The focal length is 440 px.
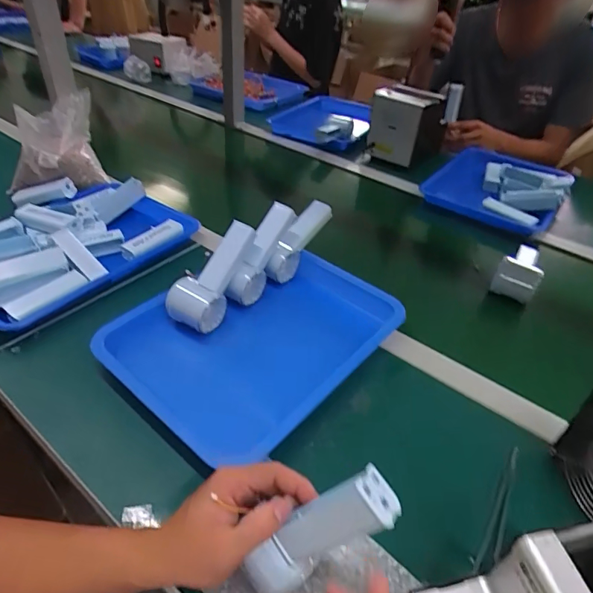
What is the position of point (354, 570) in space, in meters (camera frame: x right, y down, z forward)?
(0.048, 0.227, 0.365)

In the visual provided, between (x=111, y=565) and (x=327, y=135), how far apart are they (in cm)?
95.7

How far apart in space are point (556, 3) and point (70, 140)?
1.27 meters

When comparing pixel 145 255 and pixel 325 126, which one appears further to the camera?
pixel 325 126

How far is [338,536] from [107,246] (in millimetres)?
554

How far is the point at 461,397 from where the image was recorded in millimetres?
508

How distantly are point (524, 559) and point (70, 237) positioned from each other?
0.65 meters

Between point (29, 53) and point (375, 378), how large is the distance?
2.46 m

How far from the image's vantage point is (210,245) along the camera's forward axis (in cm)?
72.2

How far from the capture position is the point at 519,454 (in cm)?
46.2

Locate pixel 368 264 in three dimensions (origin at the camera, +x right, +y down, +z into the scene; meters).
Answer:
(0.197, -0.089, 1.206)

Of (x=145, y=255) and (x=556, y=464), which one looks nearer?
(x=556, y=464)

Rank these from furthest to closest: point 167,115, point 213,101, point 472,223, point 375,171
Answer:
1. point 167,115
2. point 213,101
3. point 375,171
4. point 472,223

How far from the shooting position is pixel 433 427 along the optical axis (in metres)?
0.49

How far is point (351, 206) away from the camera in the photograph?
111.6cm

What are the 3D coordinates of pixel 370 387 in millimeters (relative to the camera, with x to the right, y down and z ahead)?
(88, 108, 521)

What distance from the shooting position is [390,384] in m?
0.53

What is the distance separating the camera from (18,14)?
2193 mm

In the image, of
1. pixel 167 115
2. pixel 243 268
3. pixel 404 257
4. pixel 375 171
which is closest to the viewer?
pixel 243 268

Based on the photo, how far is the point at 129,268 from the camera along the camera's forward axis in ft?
2.18

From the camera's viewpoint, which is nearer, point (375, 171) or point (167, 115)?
point (375, 171)

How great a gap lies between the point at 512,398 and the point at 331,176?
2.414 ft

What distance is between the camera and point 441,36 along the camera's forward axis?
101.6 cm
